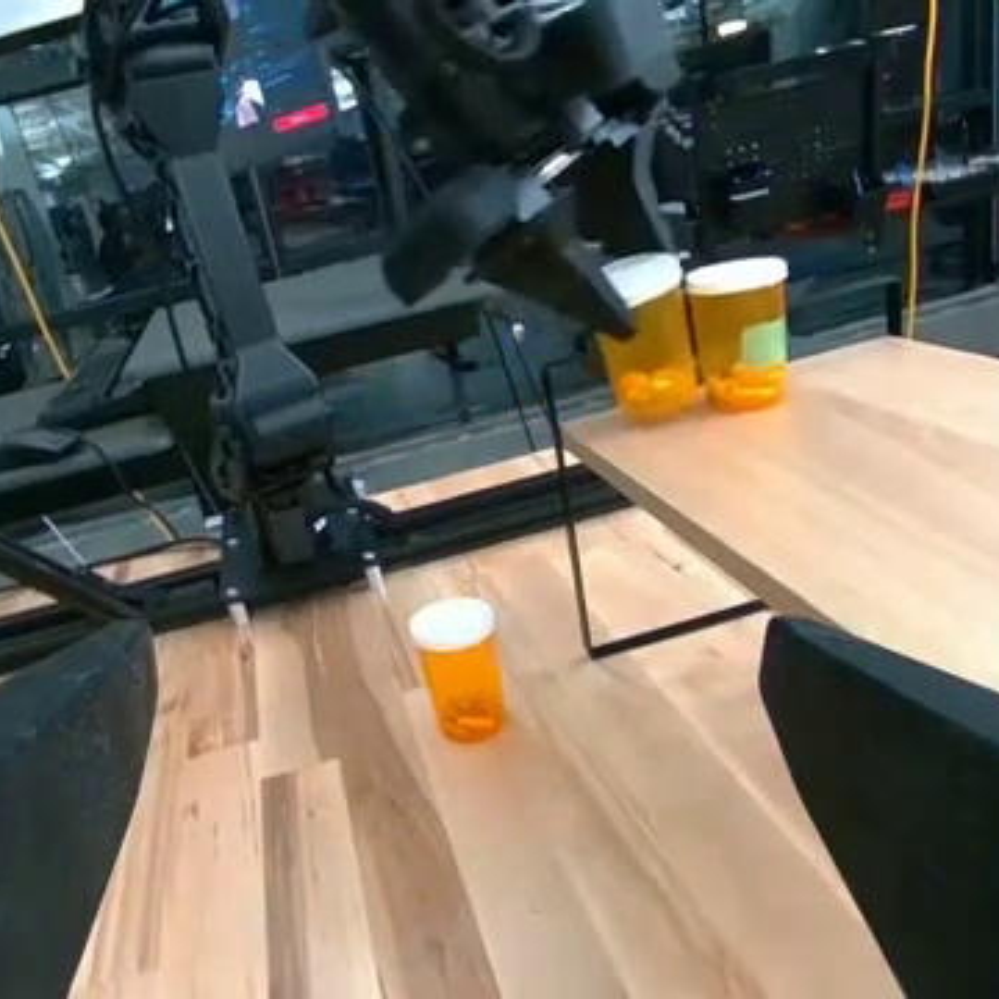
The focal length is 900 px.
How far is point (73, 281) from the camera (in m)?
3.565
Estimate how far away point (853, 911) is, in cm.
32.9
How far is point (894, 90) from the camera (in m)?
2.171
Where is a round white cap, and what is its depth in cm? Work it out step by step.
Position in the image: (642, 276)
Edges: (617, 287), (678, 263)
Size in the image = √((678 − 617)² + (287 − 263)²) = 66 px
True size ≈ 3.1 cm
Distance from the camera = focal length × true size ÷ size in the image = 900 × 3.1 ÷ 66 = 42.3 cm
